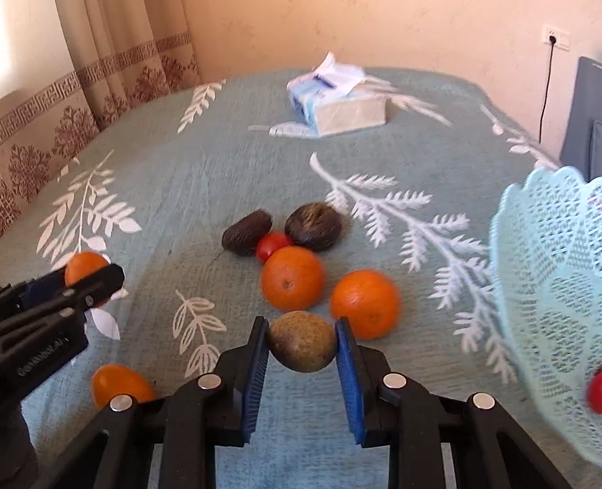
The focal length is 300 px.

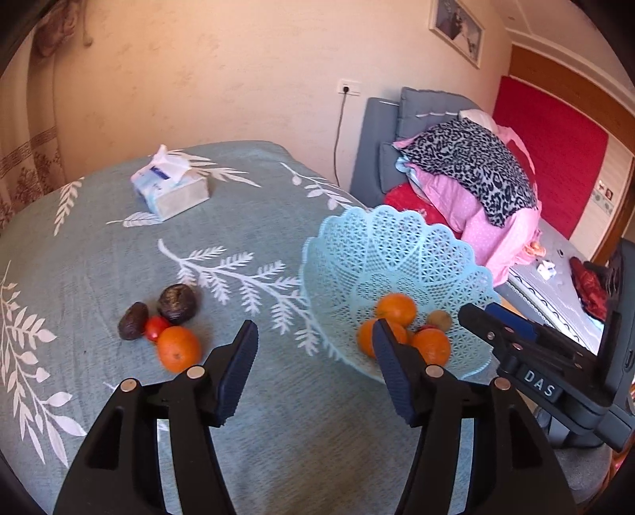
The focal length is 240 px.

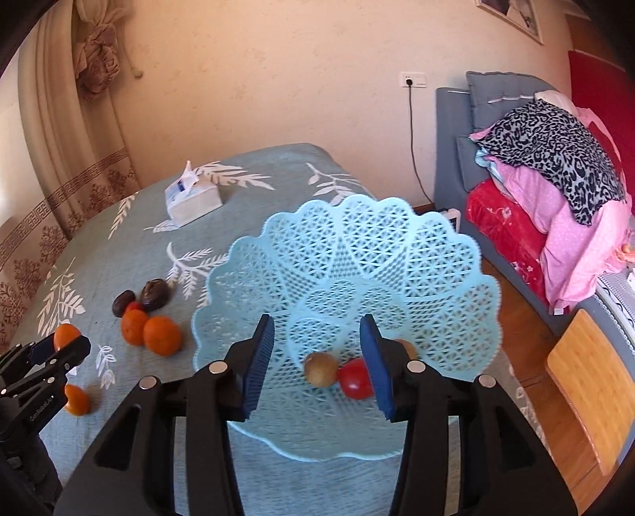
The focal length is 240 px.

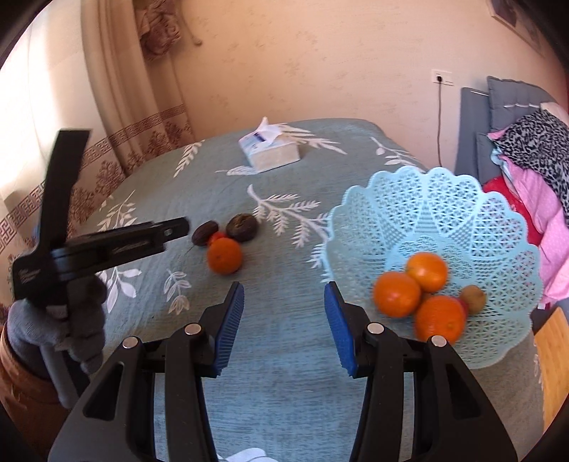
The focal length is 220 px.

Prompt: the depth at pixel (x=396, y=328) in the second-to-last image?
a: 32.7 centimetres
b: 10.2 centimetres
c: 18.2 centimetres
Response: c

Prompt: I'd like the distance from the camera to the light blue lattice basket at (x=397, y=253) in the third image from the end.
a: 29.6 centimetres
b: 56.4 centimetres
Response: a

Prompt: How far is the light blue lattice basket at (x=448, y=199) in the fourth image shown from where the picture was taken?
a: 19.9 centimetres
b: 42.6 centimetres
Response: a

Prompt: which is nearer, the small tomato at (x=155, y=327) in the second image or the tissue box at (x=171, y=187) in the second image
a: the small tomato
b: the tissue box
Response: a

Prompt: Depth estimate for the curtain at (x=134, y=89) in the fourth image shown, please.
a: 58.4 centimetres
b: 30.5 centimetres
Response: a

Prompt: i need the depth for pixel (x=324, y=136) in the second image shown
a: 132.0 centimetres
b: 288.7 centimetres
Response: a

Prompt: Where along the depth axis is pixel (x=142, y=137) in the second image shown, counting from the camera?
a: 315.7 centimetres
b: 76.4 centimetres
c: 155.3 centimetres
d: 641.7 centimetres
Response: b

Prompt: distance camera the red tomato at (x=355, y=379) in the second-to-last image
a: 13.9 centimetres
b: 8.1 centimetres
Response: a

